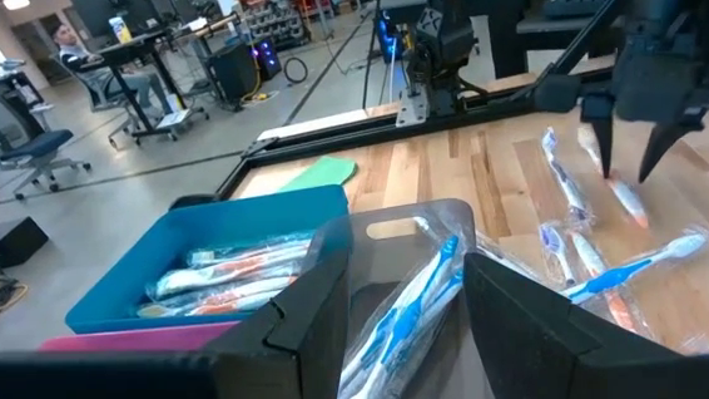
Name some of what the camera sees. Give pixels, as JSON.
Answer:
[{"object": "clear tray", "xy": [403, 223]}]

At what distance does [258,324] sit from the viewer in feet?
0.220

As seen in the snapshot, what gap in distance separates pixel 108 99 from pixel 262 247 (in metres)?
4.369

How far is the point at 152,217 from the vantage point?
9.153 feet

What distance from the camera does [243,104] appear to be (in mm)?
4455

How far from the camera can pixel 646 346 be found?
5.9cm

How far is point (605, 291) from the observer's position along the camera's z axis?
30.1 centimetres

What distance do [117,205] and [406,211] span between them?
3.368m

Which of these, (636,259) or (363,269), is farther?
(363,269)

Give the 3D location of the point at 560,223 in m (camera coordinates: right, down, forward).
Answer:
(0.203, 0.024, 0.390)

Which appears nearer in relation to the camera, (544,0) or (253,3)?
(544,0)

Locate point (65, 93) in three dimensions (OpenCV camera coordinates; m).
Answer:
(-3.591, -1.318, 5.141)

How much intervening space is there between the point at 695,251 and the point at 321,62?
16.452 feet

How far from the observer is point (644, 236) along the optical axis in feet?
1.139

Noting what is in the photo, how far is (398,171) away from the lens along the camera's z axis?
580 mm

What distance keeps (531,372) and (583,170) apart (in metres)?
0.452

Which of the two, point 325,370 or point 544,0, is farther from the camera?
point 544,0

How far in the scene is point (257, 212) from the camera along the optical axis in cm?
49.9
